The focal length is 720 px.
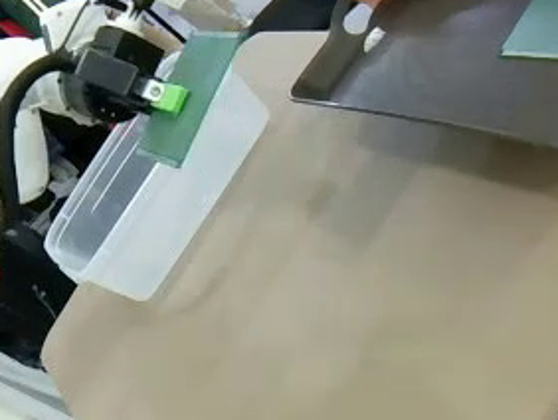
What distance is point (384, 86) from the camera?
65.1 centimetres

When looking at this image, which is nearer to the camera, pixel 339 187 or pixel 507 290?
pixel 507 290

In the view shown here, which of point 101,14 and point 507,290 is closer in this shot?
point 507,290

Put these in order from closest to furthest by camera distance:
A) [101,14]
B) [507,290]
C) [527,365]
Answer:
[527,365] < [507,290] < [101,14]

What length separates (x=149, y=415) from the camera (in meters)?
0.742

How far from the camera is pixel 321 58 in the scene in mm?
741

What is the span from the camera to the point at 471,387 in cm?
48.2

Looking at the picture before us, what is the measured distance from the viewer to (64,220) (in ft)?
3.070

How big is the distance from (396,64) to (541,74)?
0.594 ft

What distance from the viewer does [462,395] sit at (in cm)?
48.6

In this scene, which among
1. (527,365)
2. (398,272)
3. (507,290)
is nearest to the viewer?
(527,365)

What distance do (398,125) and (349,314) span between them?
210mm

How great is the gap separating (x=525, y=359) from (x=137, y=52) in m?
0.428

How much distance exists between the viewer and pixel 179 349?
30.31 inches

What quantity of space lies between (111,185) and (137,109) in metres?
0.374

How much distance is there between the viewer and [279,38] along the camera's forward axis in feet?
3.370

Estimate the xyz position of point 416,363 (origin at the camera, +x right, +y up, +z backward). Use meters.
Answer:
(0.106, -0.115, -0.531)

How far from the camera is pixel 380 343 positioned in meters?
0.569

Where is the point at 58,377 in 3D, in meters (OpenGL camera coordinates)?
(-0.309, -0.228, -0.947)

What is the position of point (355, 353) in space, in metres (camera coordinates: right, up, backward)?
(0.064, -0.118, -0.584)

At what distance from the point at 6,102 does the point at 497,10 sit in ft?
1.455

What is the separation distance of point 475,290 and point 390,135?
23.0 cm

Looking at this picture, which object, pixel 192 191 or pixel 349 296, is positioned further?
pixel 192 191
